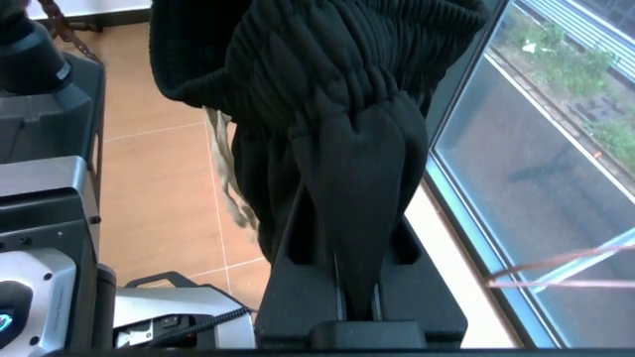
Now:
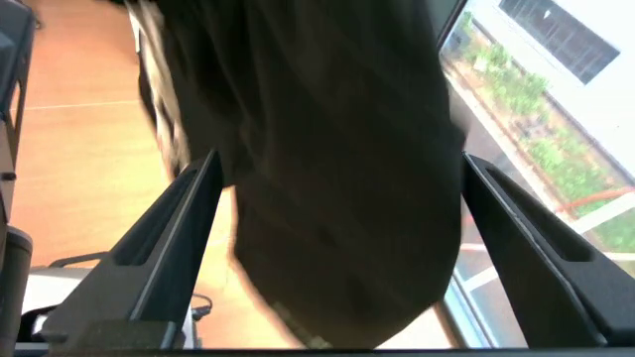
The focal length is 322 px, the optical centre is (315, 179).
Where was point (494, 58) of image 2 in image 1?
[545, 37]
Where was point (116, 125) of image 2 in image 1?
[170, 149]
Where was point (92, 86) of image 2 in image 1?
[146, 116]
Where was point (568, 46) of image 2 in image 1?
[633, 14]
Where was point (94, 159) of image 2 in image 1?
[154, 183]
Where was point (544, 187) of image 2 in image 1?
[617, 174]
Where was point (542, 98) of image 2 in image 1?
[607, 75]
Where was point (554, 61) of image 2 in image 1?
[619, 33]
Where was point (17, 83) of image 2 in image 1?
[96, 135]
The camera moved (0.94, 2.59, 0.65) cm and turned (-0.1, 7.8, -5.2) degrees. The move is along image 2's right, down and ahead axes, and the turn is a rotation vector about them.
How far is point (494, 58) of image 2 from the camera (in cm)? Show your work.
In image 1: (545, 37)
Lens distortion: small
Corrected for the turn = (545, 37) rotated by (0.1, -7.8, 5.2) degrees = (495, 66)
Shift in y = 66 - 58 = 8 px, too small to triangulate
Depth ≈ 97.6 cm
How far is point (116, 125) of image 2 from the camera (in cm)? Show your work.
In image 1: (170, 149)
Lens distortion: small
Corrected for the turn = (170, 149) rotated by (0.1, -7.8, 5.2) degrees = (117, 130)
Shift in y = 130 - 125 = 5 px, too small to triangulate
Depth ≈ 146.5 cm
